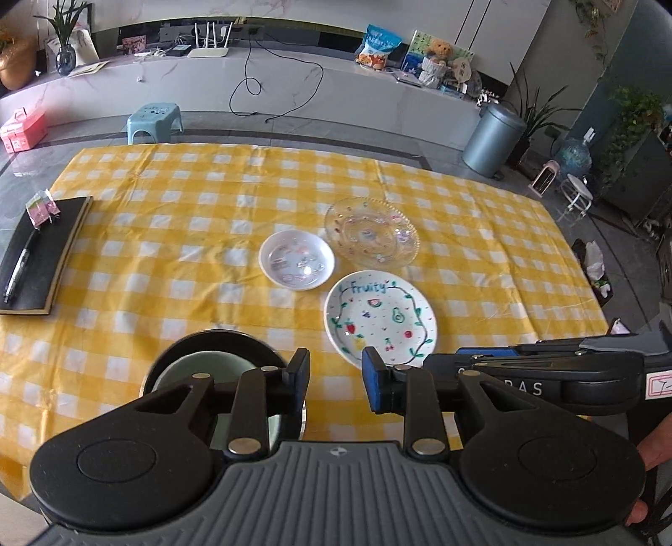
- Estimate the camera's range to point <438, 301>. (Unit: cm)
- 43.6 centimeters
- Estimate the camera's range to point <303, 124>. (Unit: cm)
- 143.0 centimeters
- Estimate the camera's range to point <542, 160>. (Unit: cm)
- 201.4 centimeters
- Estimate the camera's range to point <151, 214>. (Unit: cm)
- 40.6 centimeters
